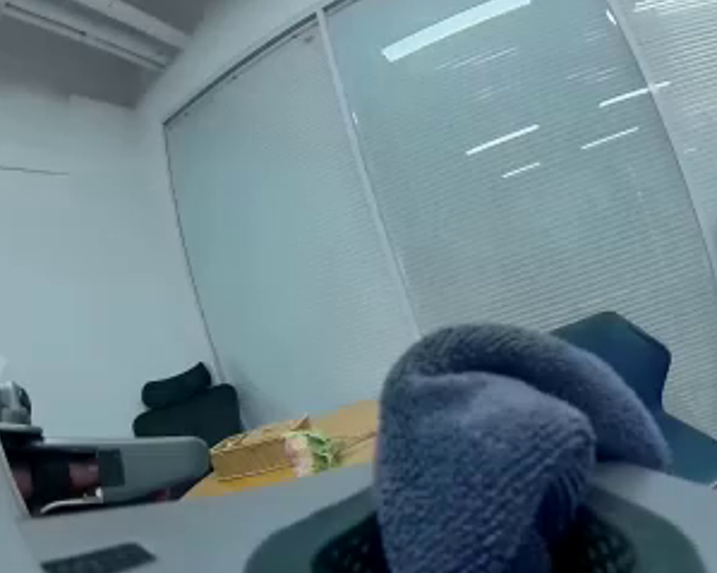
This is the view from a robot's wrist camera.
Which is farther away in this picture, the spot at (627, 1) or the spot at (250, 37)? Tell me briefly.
Probably the spot at (250, 37).

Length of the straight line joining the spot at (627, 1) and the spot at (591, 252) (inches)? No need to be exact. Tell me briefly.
Estimated: 37 inches.

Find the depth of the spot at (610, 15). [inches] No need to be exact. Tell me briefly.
The camera is 33 inches from the spot at (610, 15).

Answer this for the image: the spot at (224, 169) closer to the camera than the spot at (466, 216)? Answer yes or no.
no

